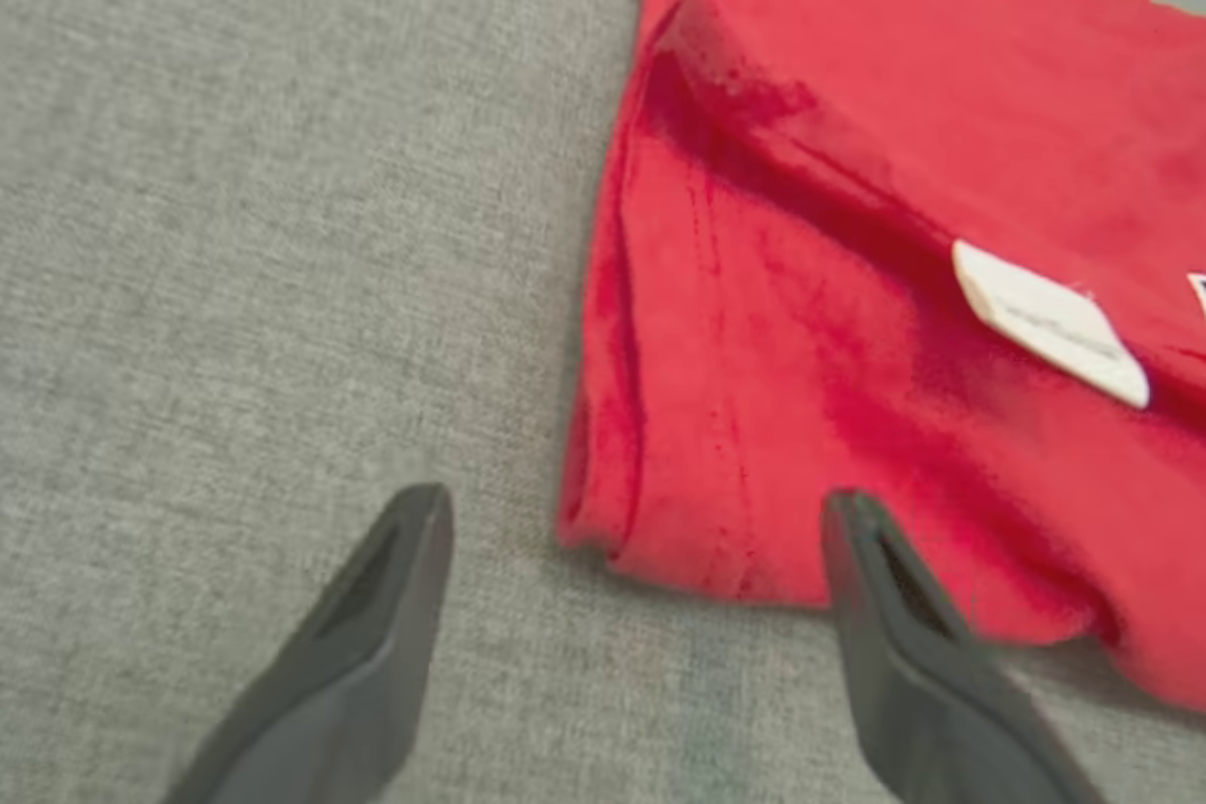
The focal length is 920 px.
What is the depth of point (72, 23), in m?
0.134
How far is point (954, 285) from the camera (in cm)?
14.9
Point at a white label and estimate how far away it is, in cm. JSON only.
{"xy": [1031, 305], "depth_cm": 13.8}
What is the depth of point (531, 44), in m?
0.166
